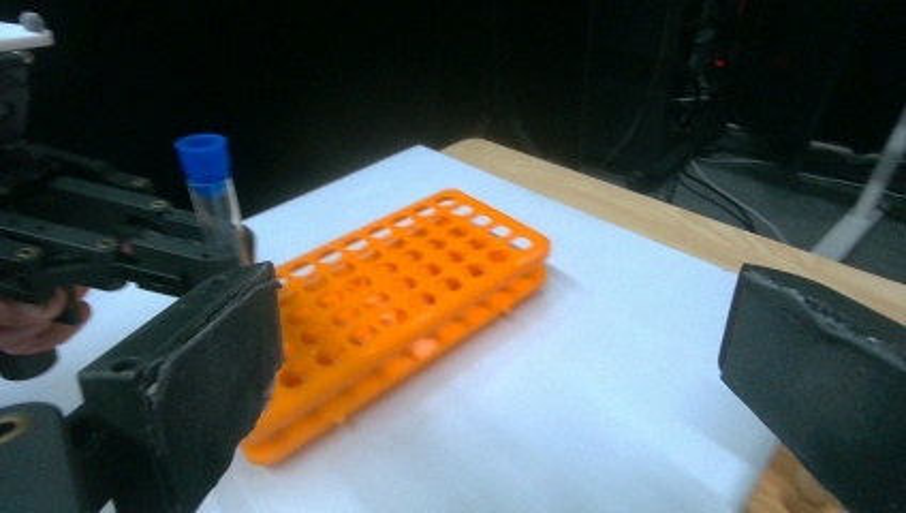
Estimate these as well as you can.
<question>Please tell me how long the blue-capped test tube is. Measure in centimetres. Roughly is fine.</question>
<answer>approx. 4 cm</answer>
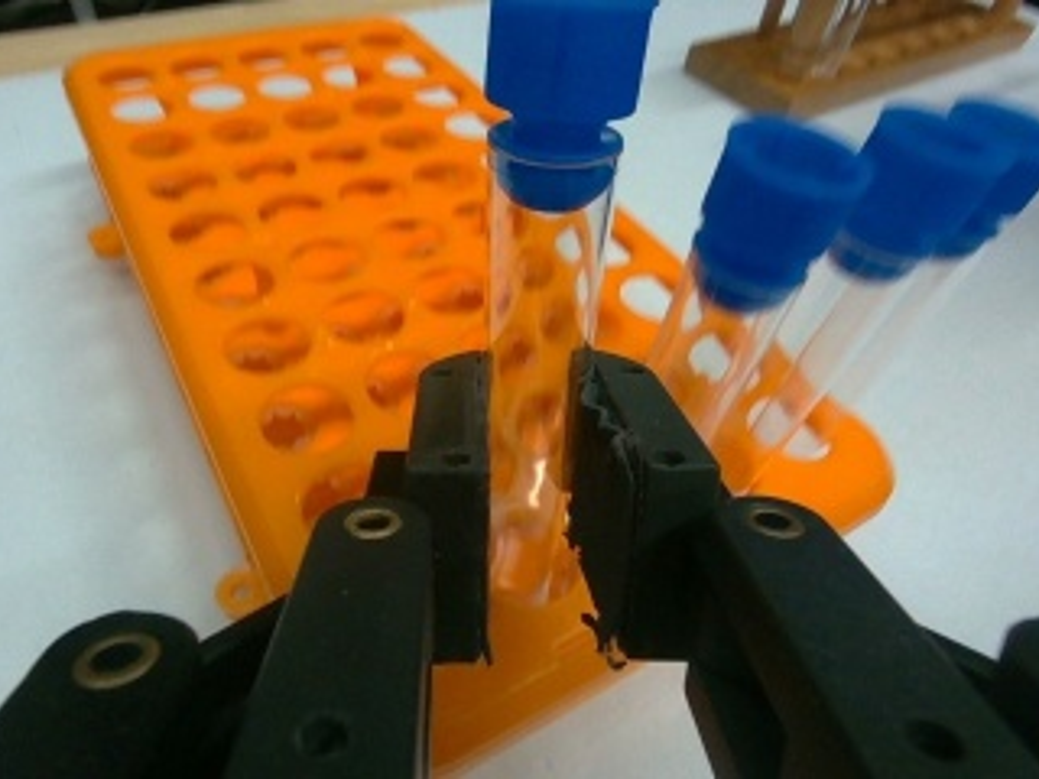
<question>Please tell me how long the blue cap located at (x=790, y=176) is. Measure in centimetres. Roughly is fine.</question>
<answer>approx. 2 cm</answer>
